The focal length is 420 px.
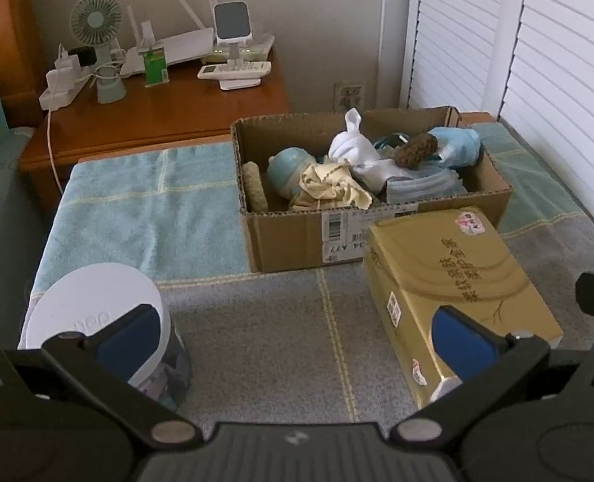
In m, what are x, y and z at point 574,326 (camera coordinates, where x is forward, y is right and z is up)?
(0.287, 0.229, -0.076)

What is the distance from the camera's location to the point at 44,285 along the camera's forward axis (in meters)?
0.34

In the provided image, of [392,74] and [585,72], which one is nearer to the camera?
[585,72]

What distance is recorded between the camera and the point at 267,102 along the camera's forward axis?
0.67m

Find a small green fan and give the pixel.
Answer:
(96,21)

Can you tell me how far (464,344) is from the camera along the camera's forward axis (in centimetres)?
11.6

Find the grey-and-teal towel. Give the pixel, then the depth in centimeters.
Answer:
(279, 338), 30.3 centimeters

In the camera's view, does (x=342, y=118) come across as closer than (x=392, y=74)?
Yes

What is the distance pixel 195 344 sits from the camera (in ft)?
0.98

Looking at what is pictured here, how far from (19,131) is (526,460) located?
90.6cm

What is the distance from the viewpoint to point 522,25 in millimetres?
446

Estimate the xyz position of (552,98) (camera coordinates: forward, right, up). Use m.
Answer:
(0.428, 0.319, 0.171)

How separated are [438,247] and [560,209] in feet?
0.70

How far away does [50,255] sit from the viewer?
1.182 feet

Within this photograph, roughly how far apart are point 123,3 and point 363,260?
2.695 feet

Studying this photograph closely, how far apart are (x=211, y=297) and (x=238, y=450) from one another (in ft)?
0.92

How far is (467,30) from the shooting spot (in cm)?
64.1

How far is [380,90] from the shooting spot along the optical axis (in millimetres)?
1033

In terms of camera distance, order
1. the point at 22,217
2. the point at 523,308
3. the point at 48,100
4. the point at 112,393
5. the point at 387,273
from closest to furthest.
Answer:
the point at 112,393
the point at 523,308
the point at 387,273
the point at 22,217
the point at 48,100
